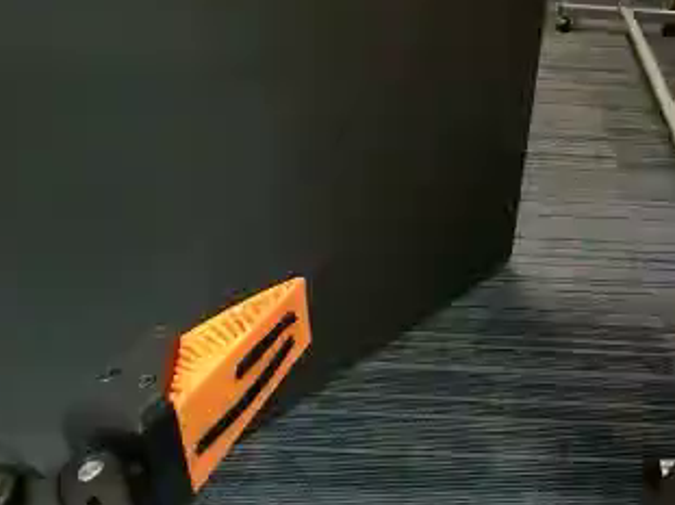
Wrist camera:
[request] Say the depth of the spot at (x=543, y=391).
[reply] 41.1 inches
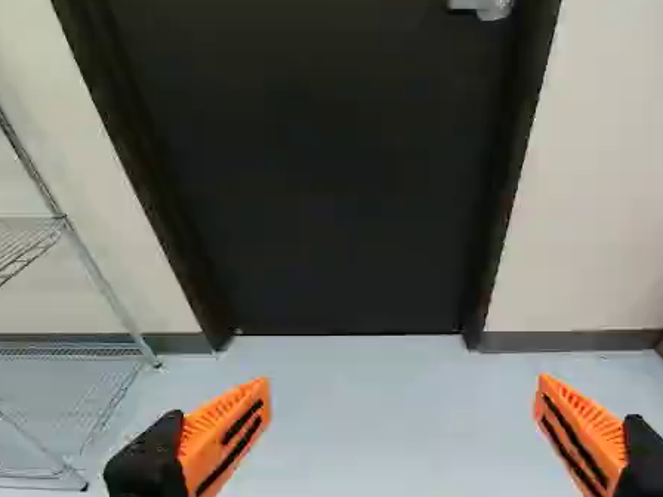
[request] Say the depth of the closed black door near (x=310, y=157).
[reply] 40.3 inches
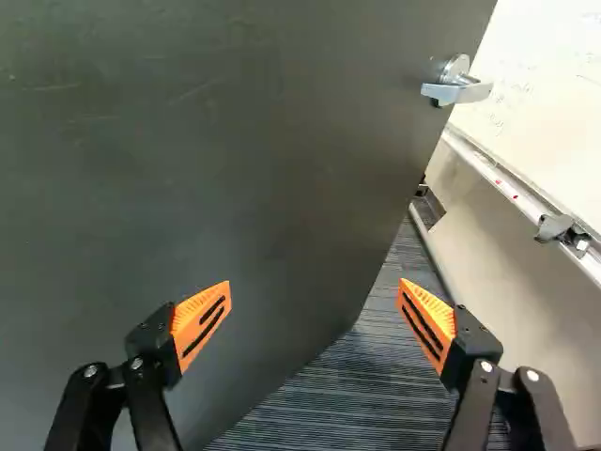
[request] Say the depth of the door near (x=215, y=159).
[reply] 8.8 inches
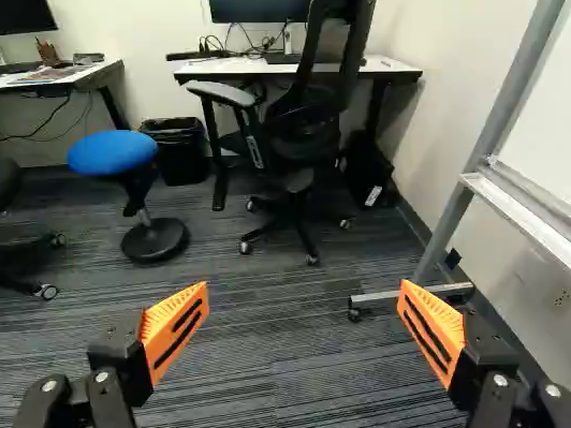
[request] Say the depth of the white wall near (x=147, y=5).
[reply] 58.0 inches
